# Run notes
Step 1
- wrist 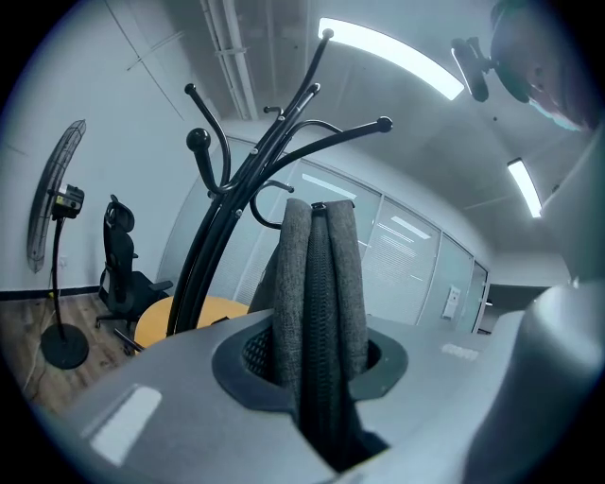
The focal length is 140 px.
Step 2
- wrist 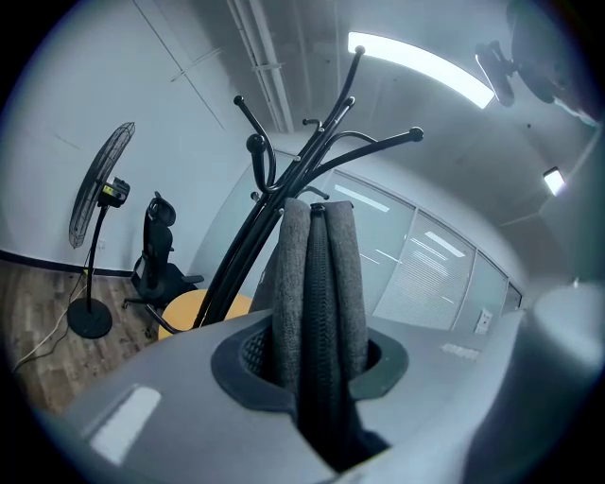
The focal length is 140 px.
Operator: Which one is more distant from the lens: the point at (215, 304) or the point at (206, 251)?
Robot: the point at (206, 251)
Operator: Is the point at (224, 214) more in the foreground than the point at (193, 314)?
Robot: no
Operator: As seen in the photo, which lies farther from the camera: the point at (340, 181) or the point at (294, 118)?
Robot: the point at (294, 118)
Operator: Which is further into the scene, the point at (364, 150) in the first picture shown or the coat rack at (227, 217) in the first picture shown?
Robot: the point at (364, 150) in the first picture shown
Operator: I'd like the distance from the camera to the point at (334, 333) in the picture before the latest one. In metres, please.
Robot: 0.07m
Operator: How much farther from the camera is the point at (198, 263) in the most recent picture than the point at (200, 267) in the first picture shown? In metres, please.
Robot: 1.36m
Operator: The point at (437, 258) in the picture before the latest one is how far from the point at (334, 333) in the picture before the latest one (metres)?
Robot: 2.20m
